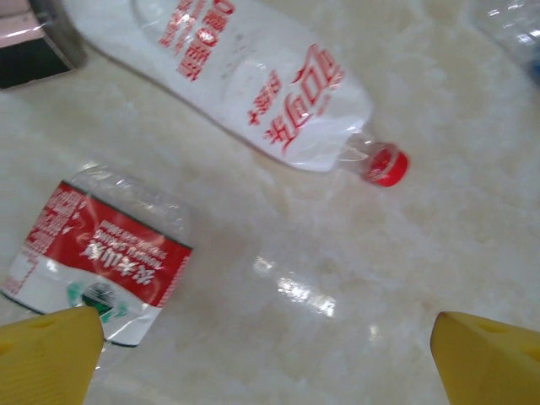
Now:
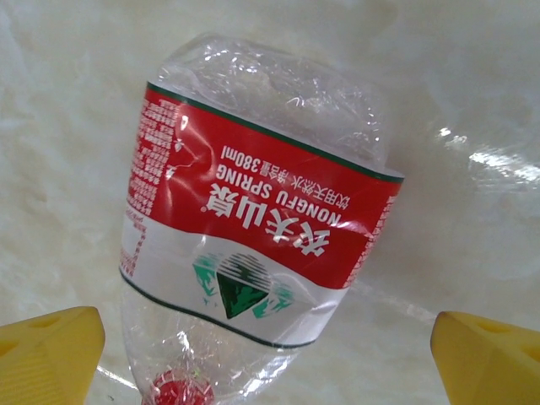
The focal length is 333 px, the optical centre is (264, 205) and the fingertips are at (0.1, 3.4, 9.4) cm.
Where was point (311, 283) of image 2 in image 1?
[140, 301]
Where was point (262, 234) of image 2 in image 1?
[115, 271]
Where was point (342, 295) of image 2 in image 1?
[157, 313]
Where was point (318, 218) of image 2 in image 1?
[149, 263]
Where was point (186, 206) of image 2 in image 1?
[71, 250]
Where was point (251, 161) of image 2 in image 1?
[117, 229]
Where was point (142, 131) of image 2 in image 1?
[52, 205]
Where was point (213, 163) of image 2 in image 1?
[95, 228]
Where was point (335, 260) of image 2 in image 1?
[155, 288]
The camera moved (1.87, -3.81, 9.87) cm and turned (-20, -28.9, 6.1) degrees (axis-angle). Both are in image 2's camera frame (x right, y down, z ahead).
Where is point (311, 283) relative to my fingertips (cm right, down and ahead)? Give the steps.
In image 1: (140, 301)
Lens distortion: small
Without the rotation = (140, 301) rotated by (20, 28.9, -6.1) degrees = (320, 181)
Shift in y = 181 - 283 = -102 px
Pixels from centre = 181 - 205 = -24 px
Depth = (focal length * move down - pixels from centre * move ahead) / shift = (333 * (-3.81) - (-24) * 9.87) / (-102) = (-1268.73 - (-236.88)) / (-102) = -1031.85 / (-102) = 10.1 cm
Right of the camera = (x - centre x) * depth / focal length = (311 - 264) * 10.1 / 333 = 1.4 cm
Down from the camera = (y - centre y) * depth / focal length = (283 - 205) * 10.1 / 333 = 2.4 cm
From the fingertips = (right, down, depth) - fingertips = (1.4, 2.4, 10.1) - (0.1, 3.4, 9.4) = (1.3, -1.0, 0.7) cm
Would the fingertips close on that exact spot? maybe
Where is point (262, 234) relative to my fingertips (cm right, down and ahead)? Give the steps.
In image 1: (115, 271)
Lens distortion: small
Without the rotation = (115, 271) rotated by (20, 28.9, -6.1) degrees = (295, 156)
Shift in y = 156 - 234 = -78 px
Pixels from centre = 156 - 205 = -49 px
Depth = (focal length * move down - pixels from centre * move ahead) / shift = (333 * (-3.81) - (-49) * 9.87) / (-78) = (-1268.73 - (-483.63)) / (-78) = -785.1 / (-78) = 10.1 cm
Right of the camera = (x - centre x) * depth / focal length = (262 - 264) * 10.1 / 333 = -0.1 cm
Down from the camera = (y - centre y) * depth / focal length = (234 - 205) * 10.1 / 333 = 0.9 cm
From the fingertips = (right, down, depth) - fingertips = (-0.1, 0.9, 10.1) - (0.1, 3.4, 9.4) = (-0.2, -2.5, 0.7) cm
Would the fingertips close on that exact spot? no
